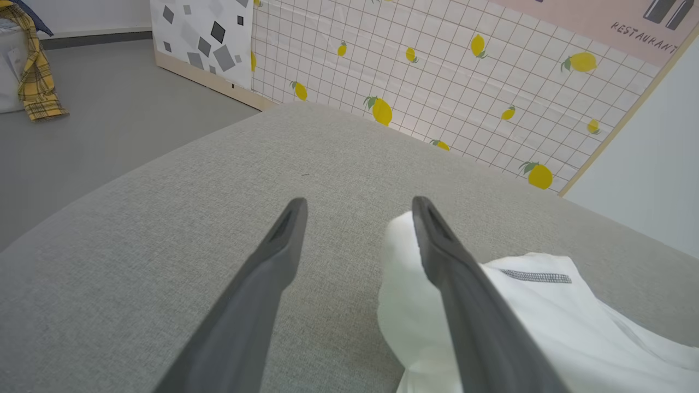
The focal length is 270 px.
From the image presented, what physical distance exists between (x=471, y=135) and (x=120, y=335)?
0.978 meters

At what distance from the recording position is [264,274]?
0.073 metres

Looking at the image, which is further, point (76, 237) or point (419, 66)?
point (419, 66)

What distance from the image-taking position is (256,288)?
6.9cm

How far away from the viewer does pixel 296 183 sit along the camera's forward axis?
0.290m

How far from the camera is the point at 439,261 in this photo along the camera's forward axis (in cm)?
8.1

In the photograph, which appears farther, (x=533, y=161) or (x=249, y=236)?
(x=533, y=161)

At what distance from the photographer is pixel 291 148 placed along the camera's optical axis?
1.135 feet

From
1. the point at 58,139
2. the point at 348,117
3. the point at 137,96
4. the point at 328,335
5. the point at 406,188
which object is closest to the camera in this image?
the point at 328,335

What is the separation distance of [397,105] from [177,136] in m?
0.770

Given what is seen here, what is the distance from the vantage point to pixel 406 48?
0.849m

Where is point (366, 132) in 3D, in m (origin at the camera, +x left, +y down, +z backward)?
(-0.029, -0.089, -0.438)

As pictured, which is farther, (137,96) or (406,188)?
(137,96)

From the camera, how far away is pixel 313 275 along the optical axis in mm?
209

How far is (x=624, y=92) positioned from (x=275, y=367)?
1051 millimetres

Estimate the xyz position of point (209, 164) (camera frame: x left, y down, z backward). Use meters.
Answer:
(0.155, -0.026, -0.296)

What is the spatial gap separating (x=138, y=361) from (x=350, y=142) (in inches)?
12.58

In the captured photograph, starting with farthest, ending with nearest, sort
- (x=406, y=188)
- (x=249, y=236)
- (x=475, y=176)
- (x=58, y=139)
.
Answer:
(x=58, y=139), (x=475, y=176), (x=406, y=188), (x=249, y=236)

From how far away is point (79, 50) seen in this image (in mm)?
1246

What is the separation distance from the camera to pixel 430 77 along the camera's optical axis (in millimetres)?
869

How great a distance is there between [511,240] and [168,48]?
1497 millimetres

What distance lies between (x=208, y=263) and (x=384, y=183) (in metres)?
0.203

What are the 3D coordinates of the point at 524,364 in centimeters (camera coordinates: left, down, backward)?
(-3.5, 3.5, -5.1)
